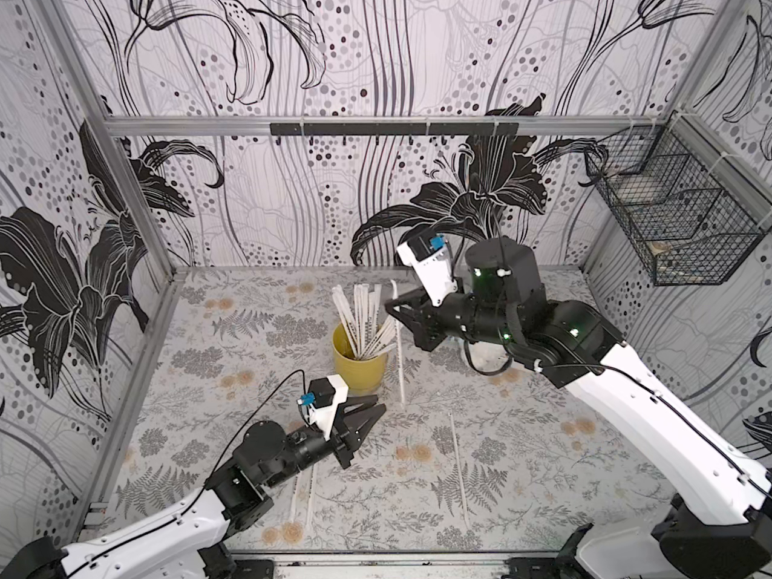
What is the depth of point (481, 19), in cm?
80.8
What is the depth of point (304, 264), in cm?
126.9
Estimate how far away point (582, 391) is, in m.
0.450
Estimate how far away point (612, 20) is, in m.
0.809
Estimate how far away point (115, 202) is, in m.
1.018
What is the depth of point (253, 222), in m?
1.160
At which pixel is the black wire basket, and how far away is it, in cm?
(683, 204), 91.1 cm
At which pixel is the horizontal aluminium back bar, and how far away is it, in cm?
(384, 125), 95.1 cm
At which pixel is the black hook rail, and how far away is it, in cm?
(274, 129), 92.1 cm
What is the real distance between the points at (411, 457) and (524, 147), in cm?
73.4
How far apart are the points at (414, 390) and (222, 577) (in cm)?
52.1
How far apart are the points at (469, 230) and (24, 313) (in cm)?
99.2
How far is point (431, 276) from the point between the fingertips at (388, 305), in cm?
11.4
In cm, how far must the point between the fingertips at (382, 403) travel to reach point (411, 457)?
26.2
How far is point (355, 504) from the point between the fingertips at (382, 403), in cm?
27.0
